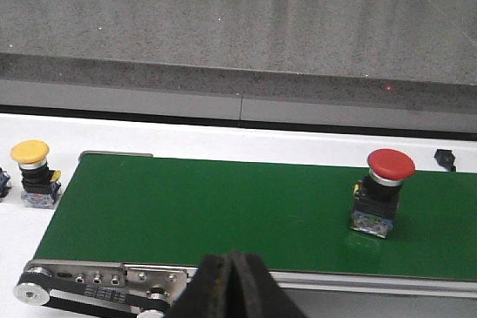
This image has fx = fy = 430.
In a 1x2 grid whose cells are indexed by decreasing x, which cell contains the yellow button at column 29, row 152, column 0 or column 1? column 1
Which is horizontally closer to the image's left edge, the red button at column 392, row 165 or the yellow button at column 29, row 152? the yellow button
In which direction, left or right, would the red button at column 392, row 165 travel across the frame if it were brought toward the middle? left
